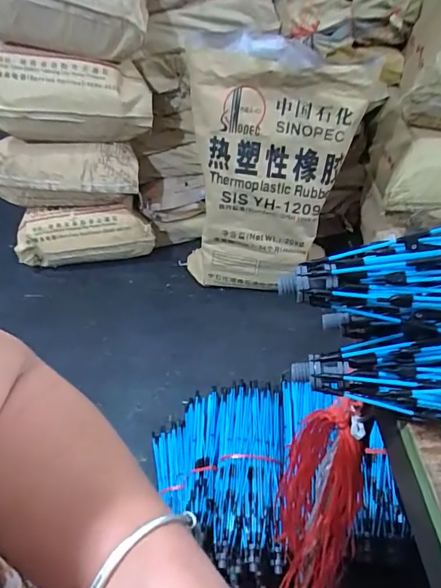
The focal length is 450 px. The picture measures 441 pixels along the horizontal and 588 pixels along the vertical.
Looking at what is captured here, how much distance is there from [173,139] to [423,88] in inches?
33.77

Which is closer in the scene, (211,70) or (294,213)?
(211,70)

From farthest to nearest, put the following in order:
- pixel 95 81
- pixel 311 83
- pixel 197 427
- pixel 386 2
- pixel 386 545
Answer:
pixel 95 81 > pixel 386 2 > pixel 311 83 > pixel 197 427 > pixel 386 545

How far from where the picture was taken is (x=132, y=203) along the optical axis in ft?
5.784

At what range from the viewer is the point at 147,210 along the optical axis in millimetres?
1822

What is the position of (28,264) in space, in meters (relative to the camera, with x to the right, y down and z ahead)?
(-0.766, -0.117, 1.790)

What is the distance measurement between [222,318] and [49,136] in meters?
0.845

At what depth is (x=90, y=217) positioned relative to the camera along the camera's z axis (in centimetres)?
167.8

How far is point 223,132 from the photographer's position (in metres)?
1.245

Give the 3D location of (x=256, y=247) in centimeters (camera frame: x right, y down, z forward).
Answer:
(11.8, -15.1, 145.7)

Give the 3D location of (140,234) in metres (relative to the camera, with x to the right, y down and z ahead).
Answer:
(-0.301, -0.225, 1.687)

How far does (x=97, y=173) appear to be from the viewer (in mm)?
1568

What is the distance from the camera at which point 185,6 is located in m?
1.444

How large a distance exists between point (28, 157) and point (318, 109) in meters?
1.040

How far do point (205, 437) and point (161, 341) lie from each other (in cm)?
63.1

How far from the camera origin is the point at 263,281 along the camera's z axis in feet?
5.168

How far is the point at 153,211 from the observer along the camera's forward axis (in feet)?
5.987

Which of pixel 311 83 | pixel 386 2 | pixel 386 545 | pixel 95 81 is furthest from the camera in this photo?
pixel 95 81

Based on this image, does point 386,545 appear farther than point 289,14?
No

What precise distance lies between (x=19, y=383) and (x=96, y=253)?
1.555 metres

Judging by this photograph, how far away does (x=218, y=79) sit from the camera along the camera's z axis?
1208 millimetres

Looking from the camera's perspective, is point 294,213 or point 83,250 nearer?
point 294,213

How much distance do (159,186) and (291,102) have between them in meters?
0.754
